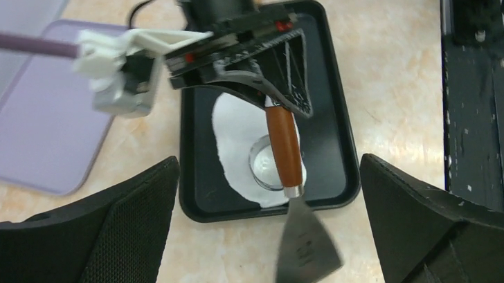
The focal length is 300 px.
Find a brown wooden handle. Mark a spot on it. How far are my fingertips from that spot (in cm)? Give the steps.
Where the fingertips would meet: pixel (271, 162), depth: about 14.9 cm
Brown wooden handle: pixel (280, 116), depth: about 26.9 cm
Ahead = object depth - fingertip depth = 26.9 - 14.9 = 12.0 cm
Right of the fingertips: about 0.8 cm
Down from the fingertips: about -2.5 cm
Distance = sqrt(ahead^2 + right^2 + down^2) = sqrt(12.0^2 + 0.8^2 + (-2.5)^2) = 12.3 cm
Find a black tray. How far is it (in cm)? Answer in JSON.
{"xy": [212, 204], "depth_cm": 41.2}
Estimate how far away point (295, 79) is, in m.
0.265
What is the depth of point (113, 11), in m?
0.578
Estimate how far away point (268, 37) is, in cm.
23.2
